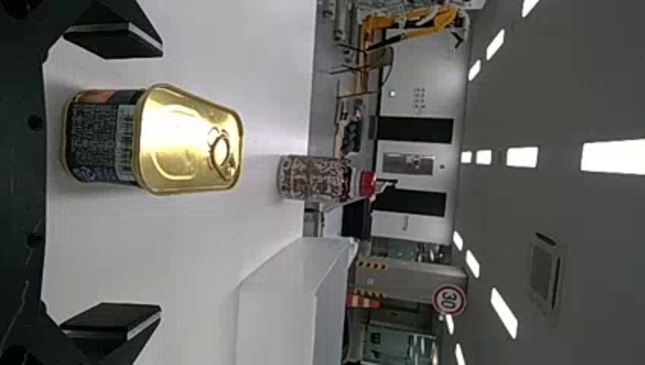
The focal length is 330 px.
> Work out how far the point at (330, 257) is from the camera's viewpoint. (Unit: inches)
Around 18.8 inches
> How far back from the lens is the point at (594, 90)? (Unit: inches)
Around 128.7 inches
> Give me the range from the camera to the point at (186, 139). (Unit: inches)
Around 7.0 inches
> Would you say the point at (368, 336) or the point at (270, 324) is farther from the camera?
The point at (368, 336)
> Estimate the camera's range to the point at (300, 269). (Unit: inches)
Around 16.5 inches
> Quick one: depth of the point at (595, 53)? (Unit: inches)
Around 130.9 inches
> Say how far the point at (368, 336) is from the point at (594, 90). (Unit: inches)
Around 348.8 inches
> For the log: distance between the point at (330, 257) and the point at (300, 269)? (Unit: inches)
Around 2.8 inches
